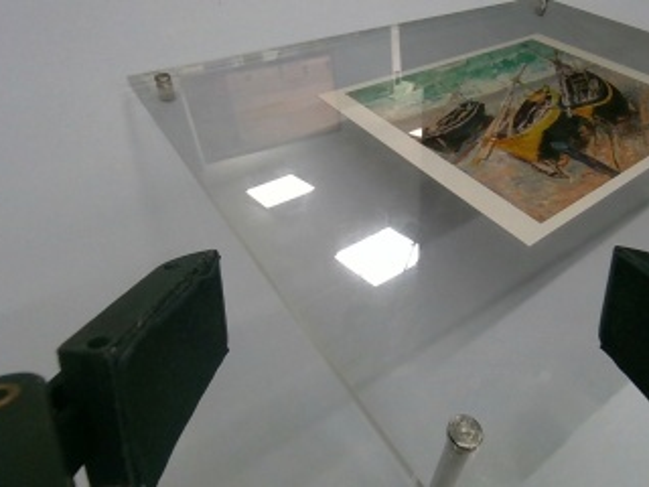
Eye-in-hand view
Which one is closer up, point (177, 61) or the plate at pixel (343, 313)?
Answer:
the plate at pixel (343, 313)
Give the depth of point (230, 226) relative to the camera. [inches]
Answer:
approx. 8.0 inches
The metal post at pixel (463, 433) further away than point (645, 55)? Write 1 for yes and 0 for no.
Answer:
0
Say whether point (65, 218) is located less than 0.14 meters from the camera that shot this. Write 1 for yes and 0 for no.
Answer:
0
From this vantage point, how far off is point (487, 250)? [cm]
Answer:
approx. 20.6 centimeters
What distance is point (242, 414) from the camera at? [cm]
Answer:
approx. 15.8 centimeters
